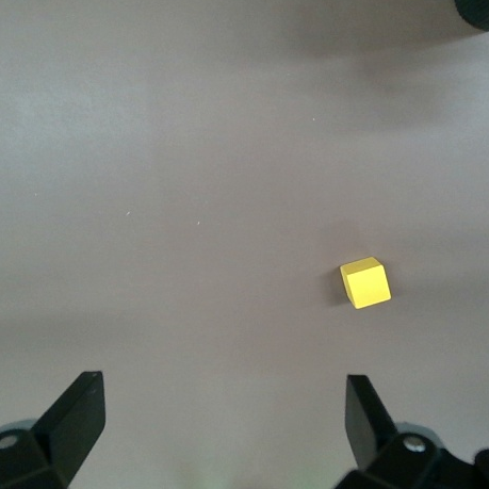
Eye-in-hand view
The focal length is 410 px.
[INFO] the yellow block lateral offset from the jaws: 15.8 cm right.
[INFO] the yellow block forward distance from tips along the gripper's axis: 37.8 cm.
